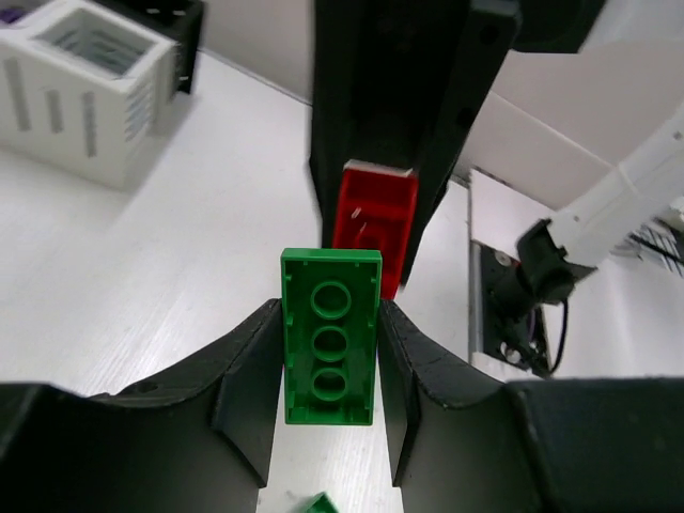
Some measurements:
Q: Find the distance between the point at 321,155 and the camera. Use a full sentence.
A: In this image, the depth of the point at 321,155 is roughly 18.8 centimeters.
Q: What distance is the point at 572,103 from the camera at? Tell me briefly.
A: The point at 572,103 is at a depth of 68.0 centimeters.
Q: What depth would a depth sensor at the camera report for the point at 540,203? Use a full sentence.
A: From where the picture was taken, the point at 540,203 is about 82.1 centimeters away.
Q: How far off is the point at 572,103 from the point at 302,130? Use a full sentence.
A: The straight-line distance between the point at 302,130 and the point at 572,103 is 44.3 centimeters.
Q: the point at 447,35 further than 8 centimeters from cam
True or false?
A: True.
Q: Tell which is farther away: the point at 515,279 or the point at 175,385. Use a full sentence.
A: Checking the point at 515,279 against the point at 175,385, the farther from the camera turns out to be the point at 515,279.
